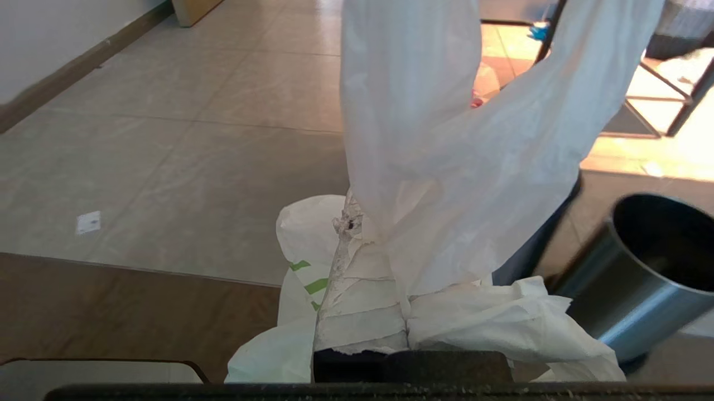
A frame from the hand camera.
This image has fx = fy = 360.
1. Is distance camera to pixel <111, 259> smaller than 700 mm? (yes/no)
No
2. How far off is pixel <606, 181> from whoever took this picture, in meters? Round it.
Approx. 1.11 m
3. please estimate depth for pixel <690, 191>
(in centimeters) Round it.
Approx. 110 cm
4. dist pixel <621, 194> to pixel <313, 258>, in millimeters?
Approx. 1180 mm
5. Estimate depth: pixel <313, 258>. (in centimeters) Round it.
Approx. 22 cm
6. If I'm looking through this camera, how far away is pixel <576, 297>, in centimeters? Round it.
Approx. 67 cm
